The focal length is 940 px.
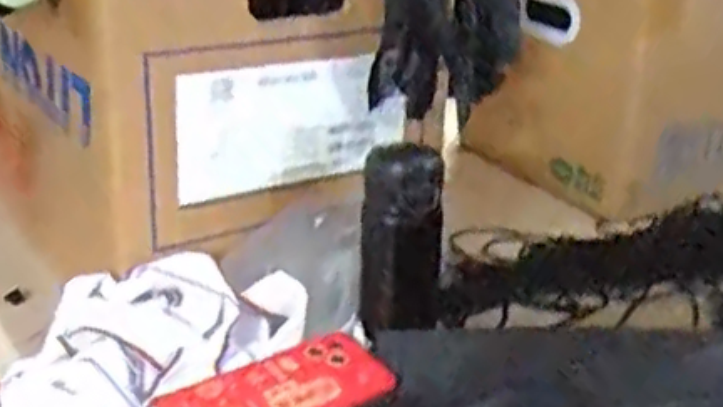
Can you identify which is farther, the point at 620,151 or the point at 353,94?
the point at 620,151

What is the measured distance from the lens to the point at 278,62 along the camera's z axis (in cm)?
70.8

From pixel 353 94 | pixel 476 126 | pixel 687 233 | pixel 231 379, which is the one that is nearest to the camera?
pixel 231 379

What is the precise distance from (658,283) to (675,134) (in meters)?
0.17

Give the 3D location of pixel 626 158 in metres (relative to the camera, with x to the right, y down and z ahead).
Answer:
(0.263, -0.045, 0.920)

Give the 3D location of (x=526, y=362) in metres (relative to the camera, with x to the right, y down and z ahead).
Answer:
(0.125, 0.120, 0.703)

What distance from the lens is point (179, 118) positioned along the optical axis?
0.68 m

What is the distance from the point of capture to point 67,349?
63.6cm

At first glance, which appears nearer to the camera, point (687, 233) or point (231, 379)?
point (231, 379)

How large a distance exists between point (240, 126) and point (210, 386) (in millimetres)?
195

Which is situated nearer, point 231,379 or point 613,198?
point 231,379

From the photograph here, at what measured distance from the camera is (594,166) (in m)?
0.96

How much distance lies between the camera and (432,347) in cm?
71.9

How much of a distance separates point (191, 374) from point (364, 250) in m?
0.17

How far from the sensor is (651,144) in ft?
3.04

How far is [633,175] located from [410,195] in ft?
1.12

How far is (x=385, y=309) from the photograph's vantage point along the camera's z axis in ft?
2.37

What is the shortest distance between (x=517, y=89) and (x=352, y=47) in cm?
35.6

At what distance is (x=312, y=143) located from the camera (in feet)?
2.46

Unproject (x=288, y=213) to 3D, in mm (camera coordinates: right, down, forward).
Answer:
(-59, 8, 757)

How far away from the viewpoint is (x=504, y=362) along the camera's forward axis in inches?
27.75

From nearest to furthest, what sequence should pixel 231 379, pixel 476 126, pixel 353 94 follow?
pixel 231 379 → pixel 353 94 → pixel 476 126

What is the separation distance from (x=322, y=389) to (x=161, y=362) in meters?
0.12
